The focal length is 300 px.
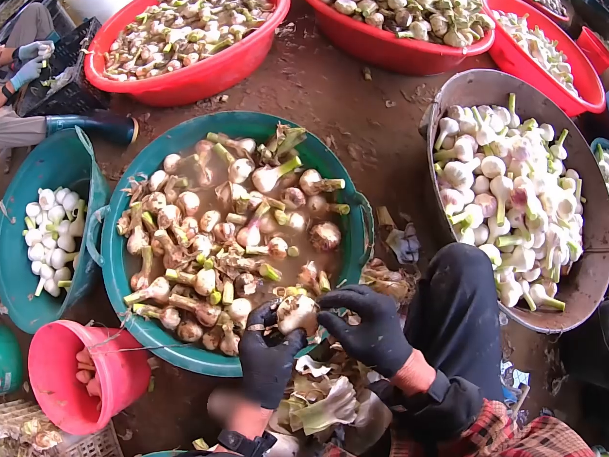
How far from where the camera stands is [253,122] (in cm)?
62.3

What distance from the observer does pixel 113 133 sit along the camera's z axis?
0.724m

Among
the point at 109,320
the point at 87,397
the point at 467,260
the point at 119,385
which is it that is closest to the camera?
the point at 467,260

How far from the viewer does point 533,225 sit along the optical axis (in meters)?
0.502

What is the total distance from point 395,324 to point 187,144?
1.906ft

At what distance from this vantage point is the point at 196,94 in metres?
0.767

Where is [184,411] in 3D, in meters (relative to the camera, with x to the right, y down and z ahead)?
(-0.305, 0.465, 0.616)

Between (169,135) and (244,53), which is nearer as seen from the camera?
(169,135)

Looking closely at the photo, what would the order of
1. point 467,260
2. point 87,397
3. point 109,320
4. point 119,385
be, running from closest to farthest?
point 467,260
point 119,385
point 87,397
point 109,320

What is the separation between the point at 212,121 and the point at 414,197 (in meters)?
0.543

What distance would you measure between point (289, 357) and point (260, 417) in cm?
8.2

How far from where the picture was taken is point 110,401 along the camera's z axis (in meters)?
0.415

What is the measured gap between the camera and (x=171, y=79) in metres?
0.629

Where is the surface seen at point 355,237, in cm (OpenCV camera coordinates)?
(9.5, 1.7, 55.0)

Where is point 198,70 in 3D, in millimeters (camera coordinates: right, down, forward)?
(-257, -408, 647)

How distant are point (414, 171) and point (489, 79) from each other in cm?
36.2

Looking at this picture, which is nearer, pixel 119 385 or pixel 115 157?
pixel 119 385

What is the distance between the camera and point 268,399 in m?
0.299

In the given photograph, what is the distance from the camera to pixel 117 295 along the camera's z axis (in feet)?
1.705

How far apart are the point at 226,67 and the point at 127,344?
72.9 cm

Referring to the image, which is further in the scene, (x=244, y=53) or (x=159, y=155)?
(x=244, y=53)

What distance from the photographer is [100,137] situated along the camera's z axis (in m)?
0.751

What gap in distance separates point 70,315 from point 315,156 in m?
0.854
